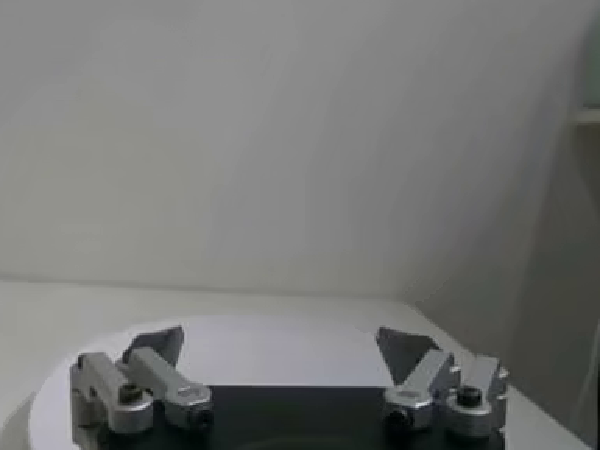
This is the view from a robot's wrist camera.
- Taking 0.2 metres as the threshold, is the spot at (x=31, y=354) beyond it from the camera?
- yes
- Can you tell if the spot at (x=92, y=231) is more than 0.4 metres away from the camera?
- yes
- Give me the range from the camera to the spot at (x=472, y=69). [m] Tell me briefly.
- Around 0.702 metres.
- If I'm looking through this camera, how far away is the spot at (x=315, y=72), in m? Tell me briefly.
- Approximately 0.657 metres.
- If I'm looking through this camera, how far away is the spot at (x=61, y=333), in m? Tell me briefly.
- Maybe 0.489 metres.
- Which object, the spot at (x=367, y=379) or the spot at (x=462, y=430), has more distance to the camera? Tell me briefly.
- I think the spot at (x=367, y=379).
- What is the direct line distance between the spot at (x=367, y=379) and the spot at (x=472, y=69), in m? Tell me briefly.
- The distance is about 0.454 metres.
